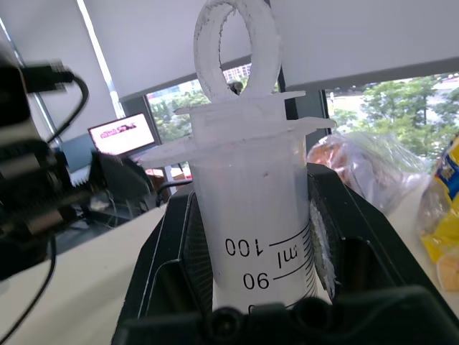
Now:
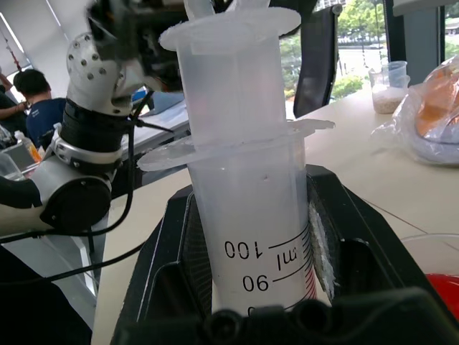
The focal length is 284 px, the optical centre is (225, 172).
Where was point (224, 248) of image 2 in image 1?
moved
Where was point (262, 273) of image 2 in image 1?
moved
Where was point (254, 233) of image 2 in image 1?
moved
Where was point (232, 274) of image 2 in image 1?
moved
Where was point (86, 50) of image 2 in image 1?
out of view
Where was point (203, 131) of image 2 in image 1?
moved
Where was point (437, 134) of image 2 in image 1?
hidden
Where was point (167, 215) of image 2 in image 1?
on the gripper
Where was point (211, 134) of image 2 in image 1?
moved
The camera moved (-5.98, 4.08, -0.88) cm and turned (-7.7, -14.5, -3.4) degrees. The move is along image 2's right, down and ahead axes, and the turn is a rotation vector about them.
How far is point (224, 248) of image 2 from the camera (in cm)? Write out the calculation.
Match in image 1: it moved, so can't triangulate
Depth by eye ≈ 7.7 cm
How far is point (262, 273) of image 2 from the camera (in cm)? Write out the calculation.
Match in image 1: it moved, so can't triangulate
Depth by eye ≈ 7.8 cm
